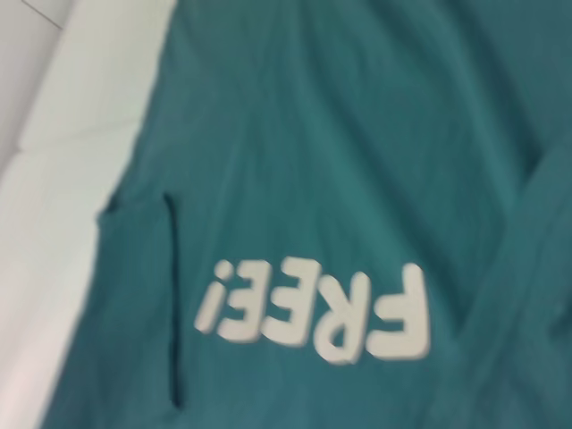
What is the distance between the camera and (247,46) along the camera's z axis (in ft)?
1.585

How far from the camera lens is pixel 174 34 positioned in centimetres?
58.2

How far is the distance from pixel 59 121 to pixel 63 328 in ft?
1.073

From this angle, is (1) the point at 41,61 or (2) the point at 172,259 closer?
(2) the point at 172,259

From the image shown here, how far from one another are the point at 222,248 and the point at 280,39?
185 mm

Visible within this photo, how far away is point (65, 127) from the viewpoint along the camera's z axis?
689mm

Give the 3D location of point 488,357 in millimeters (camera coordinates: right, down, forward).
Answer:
(88, 62, 242)

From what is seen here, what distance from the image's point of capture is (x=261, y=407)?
0.313 meters

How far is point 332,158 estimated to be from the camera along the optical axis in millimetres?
358

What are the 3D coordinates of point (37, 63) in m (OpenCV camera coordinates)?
(-0.404, -0.246, 0.874)

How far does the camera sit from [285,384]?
0.309 metres

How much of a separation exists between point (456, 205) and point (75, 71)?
62.5cm

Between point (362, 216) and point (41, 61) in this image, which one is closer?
point (362, 216)

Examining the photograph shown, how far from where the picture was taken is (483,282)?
10.11 inches

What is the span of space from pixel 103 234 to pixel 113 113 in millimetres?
178

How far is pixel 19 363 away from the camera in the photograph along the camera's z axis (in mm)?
521

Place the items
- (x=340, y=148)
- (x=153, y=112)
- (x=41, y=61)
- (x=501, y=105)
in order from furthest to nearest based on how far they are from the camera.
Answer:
(x=41, y=61) > (x=153, y=112) > (x=340, y=148) > (x=501, y=105)

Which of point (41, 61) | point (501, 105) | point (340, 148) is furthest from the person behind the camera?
point (41, 61)

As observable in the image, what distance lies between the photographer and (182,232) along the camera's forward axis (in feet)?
1.418

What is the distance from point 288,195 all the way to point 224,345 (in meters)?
0.109

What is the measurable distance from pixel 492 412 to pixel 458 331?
38mm

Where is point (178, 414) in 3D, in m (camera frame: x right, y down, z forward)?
(-0.073, 0.127, 0.353)

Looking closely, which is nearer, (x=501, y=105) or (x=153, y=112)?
(x=501, y=105)
